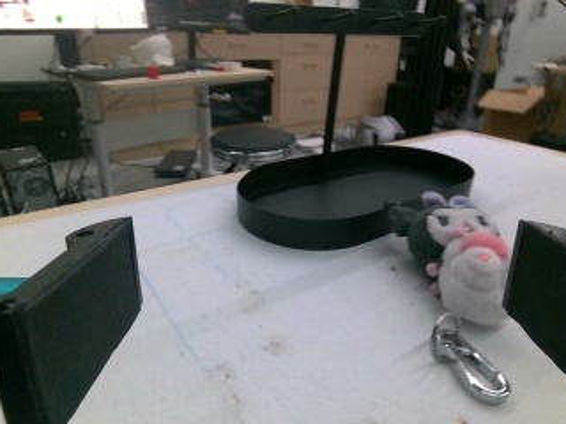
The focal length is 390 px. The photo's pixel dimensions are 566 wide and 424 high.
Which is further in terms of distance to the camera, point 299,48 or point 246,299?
point 299,48

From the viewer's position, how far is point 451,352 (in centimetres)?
22.0

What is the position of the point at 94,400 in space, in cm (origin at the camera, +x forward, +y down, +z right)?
(19.2, 9.5, -9.5)

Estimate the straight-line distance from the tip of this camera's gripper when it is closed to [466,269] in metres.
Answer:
0.154

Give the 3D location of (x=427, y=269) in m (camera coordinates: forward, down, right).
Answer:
(0.270, 0.041, 0.101)

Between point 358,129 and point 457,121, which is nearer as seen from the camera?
point 358,129

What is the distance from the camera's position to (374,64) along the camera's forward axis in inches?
127.21

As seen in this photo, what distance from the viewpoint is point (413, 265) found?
31.2cm

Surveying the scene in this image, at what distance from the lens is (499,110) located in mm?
2084

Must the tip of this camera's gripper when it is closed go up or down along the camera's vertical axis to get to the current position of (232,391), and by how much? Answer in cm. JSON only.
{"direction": "down", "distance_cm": 8.6}

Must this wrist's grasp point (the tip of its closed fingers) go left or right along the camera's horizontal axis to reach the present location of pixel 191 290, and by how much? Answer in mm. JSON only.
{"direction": "left", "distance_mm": 75}

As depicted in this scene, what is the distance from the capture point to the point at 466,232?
26.0 centimetres

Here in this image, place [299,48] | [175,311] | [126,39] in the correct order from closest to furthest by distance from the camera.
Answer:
[175,311], [126,39], [299,48]

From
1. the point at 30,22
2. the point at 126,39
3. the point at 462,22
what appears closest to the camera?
the point at 30,22

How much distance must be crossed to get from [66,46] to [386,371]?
1.764 m

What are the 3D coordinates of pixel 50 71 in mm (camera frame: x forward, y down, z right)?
(1482, -547, -904)

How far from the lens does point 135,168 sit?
237.2 cm

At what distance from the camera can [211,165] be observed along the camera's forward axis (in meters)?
2.109

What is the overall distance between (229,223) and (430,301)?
19.3 centimetres

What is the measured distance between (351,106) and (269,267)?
10.385 ft

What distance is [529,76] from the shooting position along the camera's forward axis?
12.418 ft

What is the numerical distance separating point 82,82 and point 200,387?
144.7 centimetres

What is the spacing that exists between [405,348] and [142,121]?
180.8cm

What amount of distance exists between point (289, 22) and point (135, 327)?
294mm

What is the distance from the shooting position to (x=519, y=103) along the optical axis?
2043 millimetres

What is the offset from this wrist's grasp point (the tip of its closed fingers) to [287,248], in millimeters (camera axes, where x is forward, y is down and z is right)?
(220, 24, -6)

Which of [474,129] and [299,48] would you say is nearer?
[299,48]
